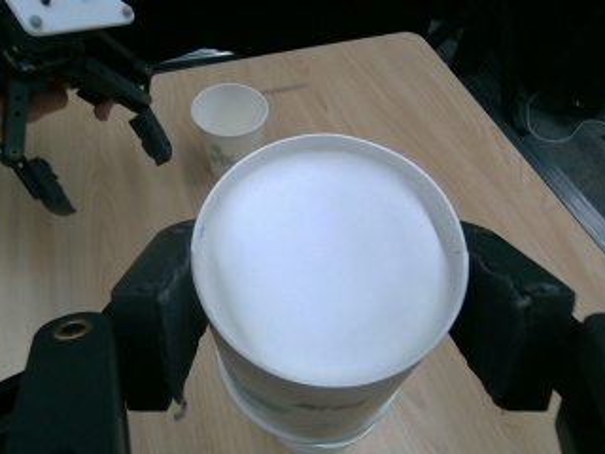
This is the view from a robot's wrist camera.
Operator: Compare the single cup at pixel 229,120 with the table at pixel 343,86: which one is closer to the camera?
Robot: It's the single cup.
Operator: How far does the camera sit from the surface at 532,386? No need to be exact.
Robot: Maybe 7 cm.
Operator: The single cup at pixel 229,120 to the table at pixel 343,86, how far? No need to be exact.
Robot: Just about 18 cm.
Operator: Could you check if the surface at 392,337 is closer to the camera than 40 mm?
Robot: No
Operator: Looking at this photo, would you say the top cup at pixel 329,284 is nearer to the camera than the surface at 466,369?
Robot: Yes
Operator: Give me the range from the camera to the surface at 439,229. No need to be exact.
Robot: It's about 9 cm away.
